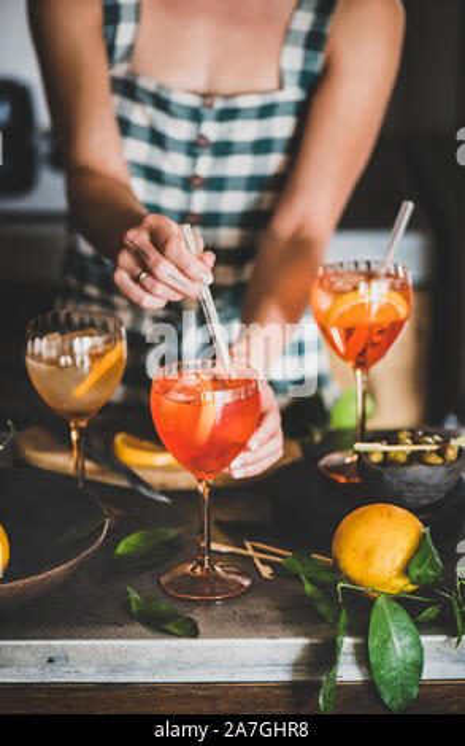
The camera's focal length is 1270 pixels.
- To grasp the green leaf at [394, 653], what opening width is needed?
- 40 mm
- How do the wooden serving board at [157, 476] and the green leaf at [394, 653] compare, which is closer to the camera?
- The green leaf
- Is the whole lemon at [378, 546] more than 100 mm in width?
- No
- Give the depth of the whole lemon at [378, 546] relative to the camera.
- 1011 mm
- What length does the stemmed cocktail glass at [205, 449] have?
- 197 mm
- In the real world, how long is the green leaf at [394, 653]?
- 87 mm
